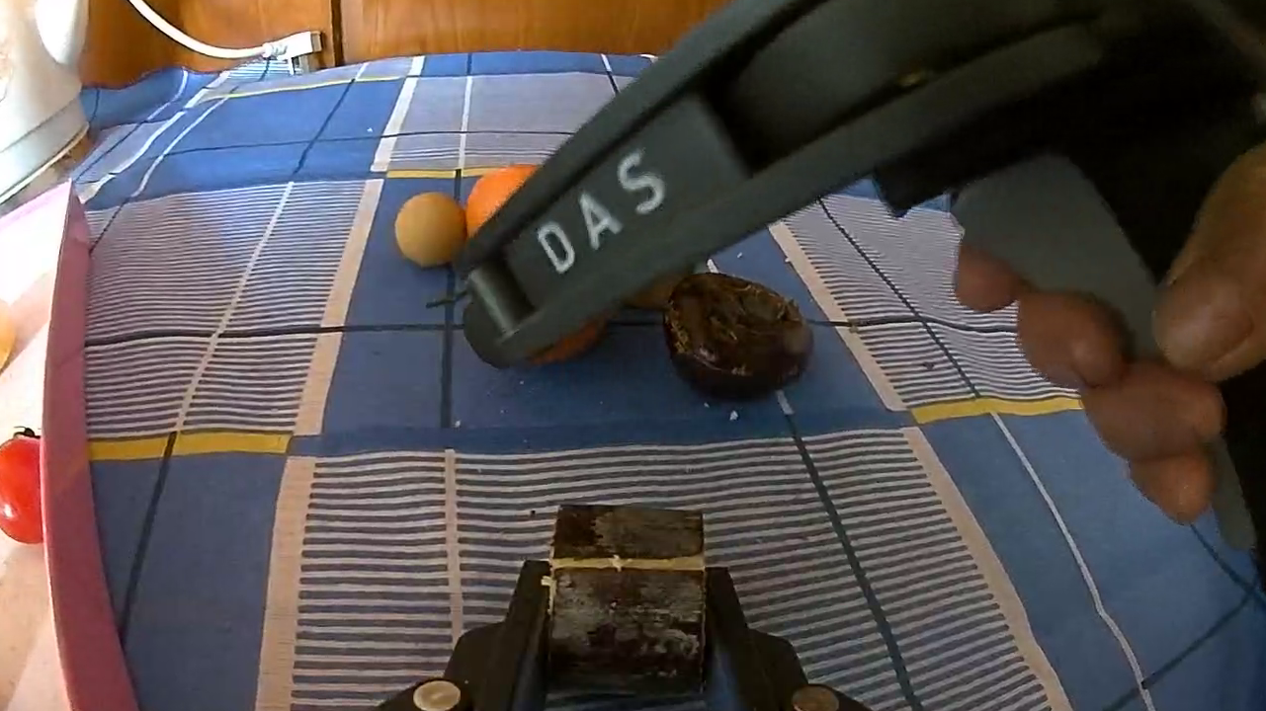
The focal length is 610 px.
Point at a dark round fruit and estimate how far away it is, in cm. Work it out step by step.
Location: (738, 340)
Edge pixels: (664, 314), (806, 365)
Apparent size = √((806 - 664)² + (365 - 314)²) = 151 px
True size ≈ 4.3 cm
Distance from the camera = focal length · true size / apparent size = 610 · 4.3 / 151 = 17.4 cm
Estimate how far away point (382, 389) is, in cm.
15.8
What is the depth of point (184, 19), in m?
0.306
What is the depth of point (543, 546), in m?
0.132
